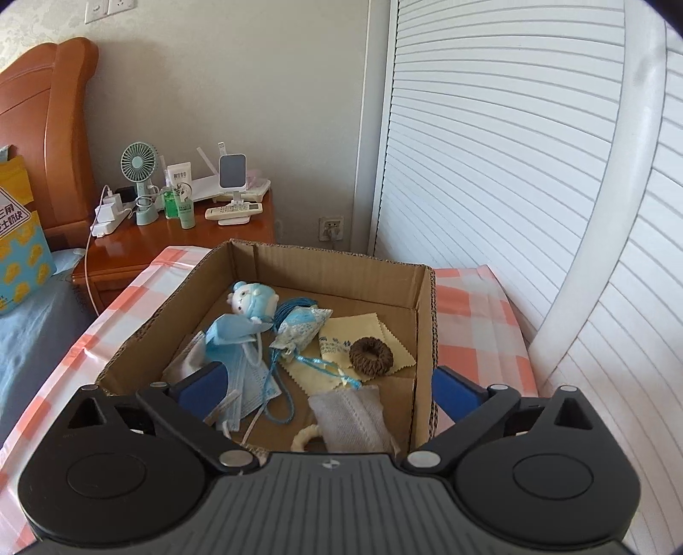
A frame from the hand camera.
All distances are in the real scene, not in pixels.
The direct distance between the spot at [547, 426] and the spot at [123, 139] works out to 42.3 inches.
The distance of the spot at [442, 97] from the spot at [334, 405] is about 24.0 inches.
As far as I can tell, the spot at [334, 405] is 9.5 inches from the camera.
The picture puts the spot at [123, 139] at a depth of 28.7 inches.
